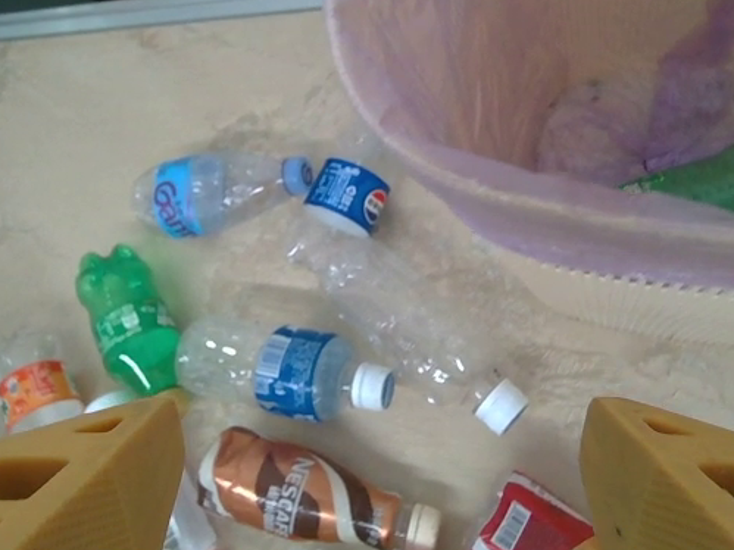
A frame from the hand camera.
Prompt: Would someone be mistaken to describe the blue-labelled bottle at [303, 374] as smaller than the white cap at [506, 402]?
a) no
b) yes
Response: b)

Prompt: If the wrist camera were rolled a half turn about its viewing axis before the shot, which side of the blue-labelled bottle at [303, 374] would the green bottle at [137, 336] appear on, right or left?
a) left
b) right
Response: b)

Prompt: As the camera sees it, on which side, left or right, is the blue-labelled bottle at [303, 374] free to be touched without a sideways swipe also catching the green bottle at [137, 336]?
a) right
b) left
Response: a)

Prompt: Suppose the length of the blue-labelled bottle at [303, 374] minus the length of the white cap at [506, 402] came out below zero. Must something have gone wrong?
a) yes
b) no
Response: a)

